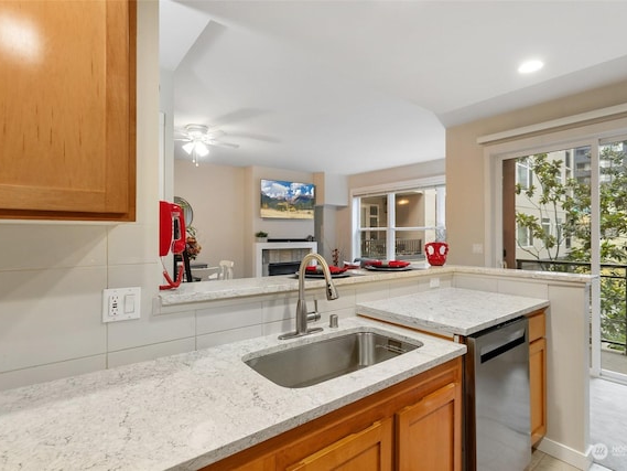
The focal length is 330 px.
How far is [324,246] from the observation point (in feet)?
23.9

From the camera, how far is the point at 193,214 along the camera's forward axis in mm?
5886

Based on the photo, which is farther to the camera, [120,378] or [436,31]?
[436,31]

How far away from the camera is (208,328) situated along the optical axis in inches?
51.7

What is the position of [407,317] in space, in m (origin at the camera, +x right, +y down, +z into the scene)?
(0.46, 0.40, 1.58)

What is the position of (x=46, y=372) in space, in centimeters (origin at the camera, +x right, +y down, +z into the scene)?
(-81, 42, 102)

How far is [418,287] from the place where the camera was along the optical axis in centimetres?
218

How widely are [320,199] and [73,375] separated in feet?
20.0

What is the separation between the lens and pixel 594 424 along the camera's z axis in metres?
2.22

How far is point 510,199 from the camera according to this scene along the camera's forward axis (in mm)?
3426

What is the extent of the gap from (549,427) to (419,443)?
1.37m

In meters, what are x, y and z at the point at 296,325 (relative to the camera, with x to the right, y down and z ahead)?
(-0.07, 0.40, 1.44)

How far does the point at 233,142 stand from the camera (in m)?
4.75

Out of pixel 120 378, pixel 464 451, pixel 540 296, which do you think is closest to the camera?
pixel 120 378

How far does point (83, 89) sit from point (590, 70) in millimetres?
3239

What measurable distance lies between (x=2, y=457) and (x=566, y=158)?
4.05 metres

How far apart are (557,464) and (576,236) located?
6.80 feet

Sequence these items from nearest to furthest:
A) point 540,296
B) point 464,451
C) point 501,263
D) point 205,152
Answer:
1. point 464,451
2. point 540,296
3. point 501,263
4. point 205,152

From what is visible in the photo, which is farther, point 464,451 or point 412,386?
point 464,451

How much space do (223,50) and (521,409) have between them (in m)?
2.87

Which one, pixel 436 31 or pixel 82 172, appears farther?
pixel 436 31

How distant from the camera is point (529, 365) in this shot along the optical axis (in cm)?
175

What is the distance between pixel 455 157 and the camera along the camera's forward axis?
376 cm
